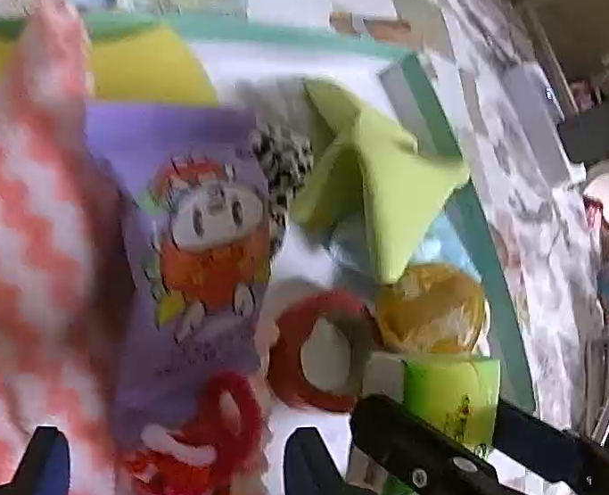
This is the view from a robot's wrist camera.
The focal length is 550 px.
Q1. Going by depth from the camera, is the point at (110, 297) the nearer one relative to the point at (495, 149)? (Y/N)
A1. Y.

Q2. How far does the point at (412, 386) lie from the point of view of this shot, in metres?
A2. About 0.167 metres.

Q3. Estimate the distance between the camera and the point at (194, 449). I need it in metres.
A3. About 0.148 metres.

